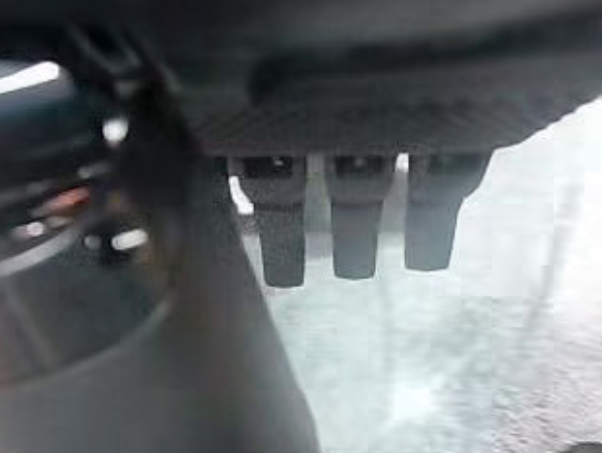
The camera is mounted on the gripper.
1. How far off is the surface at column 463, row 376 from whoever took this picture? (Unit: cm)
Its depth is about 61.0 cm.
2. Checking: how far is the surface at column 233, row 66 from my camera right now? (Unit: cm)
Maybe 5.9 cm.
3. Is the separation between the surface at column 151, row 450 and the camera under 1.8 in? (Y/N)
N.
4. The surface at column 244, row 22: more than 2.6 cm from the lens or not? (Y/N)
Y.
